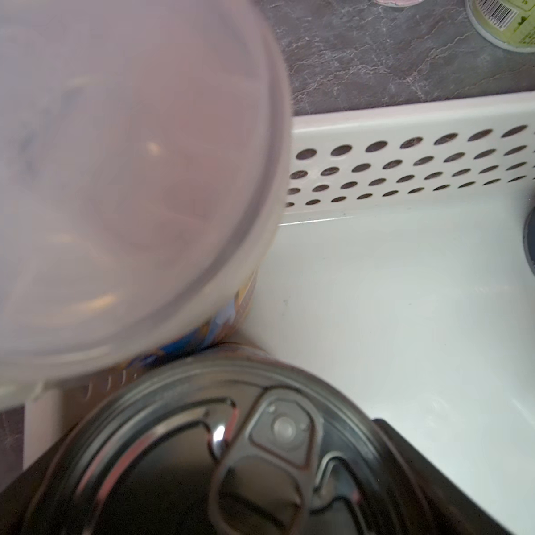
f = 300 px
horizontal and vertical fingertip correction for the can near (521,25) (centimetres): 19.8 right, 13.2 up
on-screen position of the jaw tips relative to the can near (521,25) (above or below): below
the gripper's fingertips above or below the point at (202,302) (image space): below
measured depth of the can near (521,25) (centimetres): 20.1
